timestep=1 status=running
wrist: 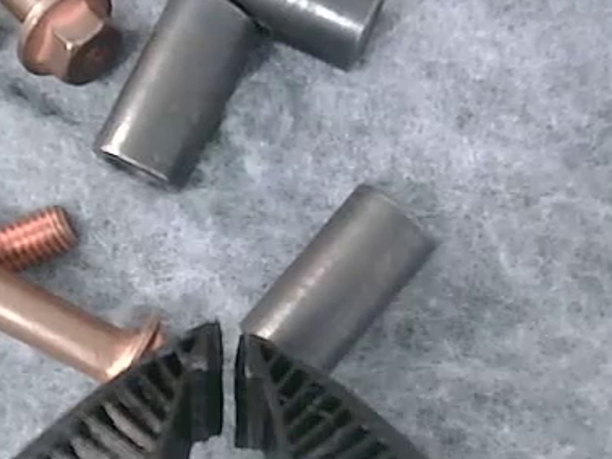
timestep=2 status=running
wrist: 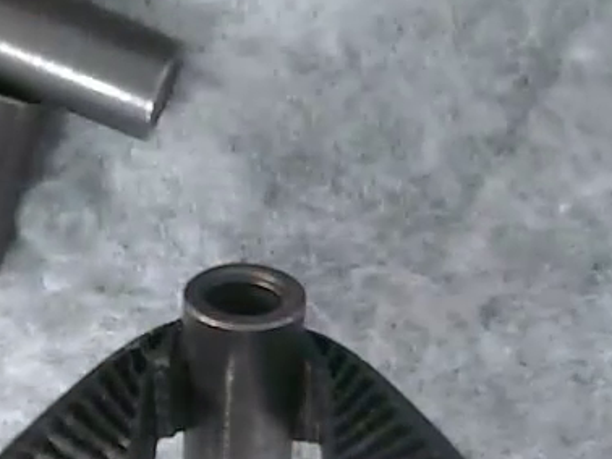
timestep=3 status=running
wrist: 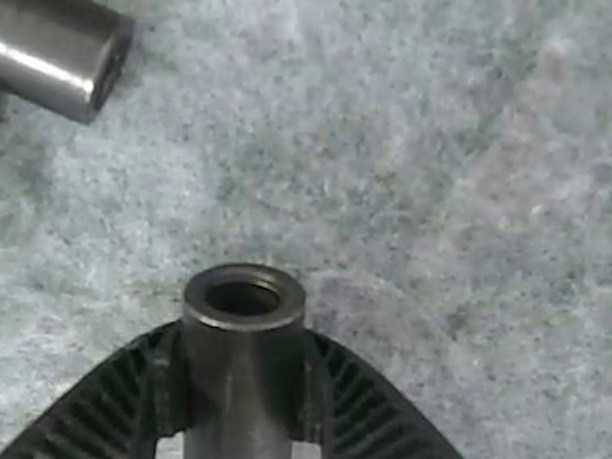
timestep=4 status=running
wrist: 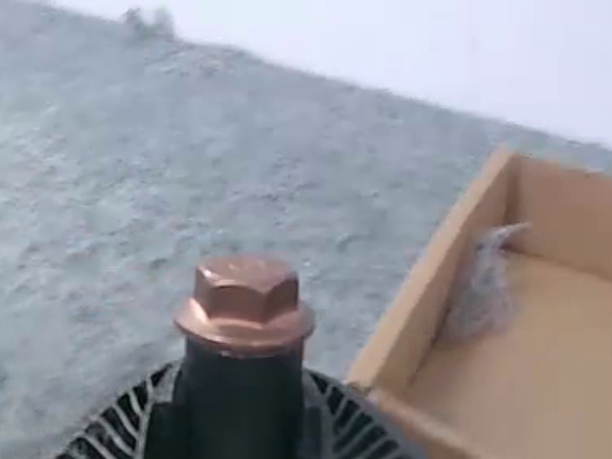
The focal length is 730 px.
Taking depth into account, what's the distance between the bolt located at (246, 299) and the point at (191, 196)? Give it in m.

Around 0.266 meters

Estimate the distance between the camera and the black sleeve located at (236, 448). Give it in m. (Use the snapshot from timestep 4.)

Around 0.116 meters

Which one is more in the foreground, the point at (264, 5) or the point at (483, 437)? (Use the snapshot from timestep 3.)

The point at (264, 5)

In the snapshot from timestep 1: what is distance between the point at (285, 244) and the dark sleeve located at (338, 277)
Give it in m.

Around 0.017 meters

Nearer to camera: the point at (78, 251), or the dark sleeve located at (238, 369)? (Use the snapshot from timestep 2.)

The dark sleeve located at (238, 369)

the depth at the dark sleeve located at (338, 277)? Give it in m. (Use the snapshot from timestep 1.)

Around 0.134 meters

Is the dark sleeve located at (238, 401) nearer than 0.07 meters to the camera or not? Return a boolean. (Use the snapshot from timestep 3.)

False

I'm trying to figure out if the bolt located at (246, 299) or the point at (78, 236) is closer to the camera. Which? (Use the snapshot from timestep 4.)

The bolt located at (246, 299)

